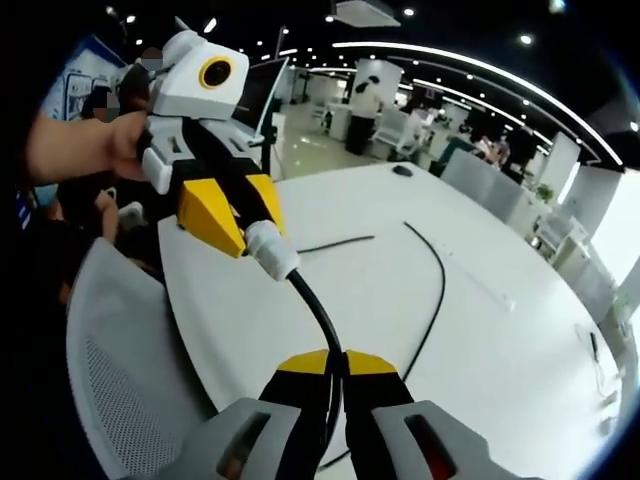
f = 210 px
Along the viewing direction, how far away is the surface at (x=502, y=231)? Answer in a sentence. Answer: The surface at (x=502, y=231) appears at a camera distance of 70.7 cm.
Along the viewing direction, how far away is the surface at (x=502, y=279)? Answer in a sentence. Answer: The surface at (x=502, y=279) appears at a camera distance of 46.6 cm.
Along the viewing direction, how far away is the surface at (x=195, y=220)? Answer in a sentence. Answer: The surface at (x=195, y=220) appears at a camera distance of 9.3 cm.
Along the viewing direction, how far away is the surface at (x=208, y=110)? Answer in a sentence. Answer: The surface at (x=208, y=110) appears at a camera distance of 11.7 cm.
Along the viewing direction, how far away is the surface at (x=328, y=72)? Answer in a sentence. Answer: The surface at (x=328, y=72) appears at a camera distance of 431.8 cm.
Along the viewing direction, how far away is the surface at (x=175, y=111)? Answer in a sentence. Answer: The surface at (x=175, y=111) appears at a camera distance of 9.5 cm.
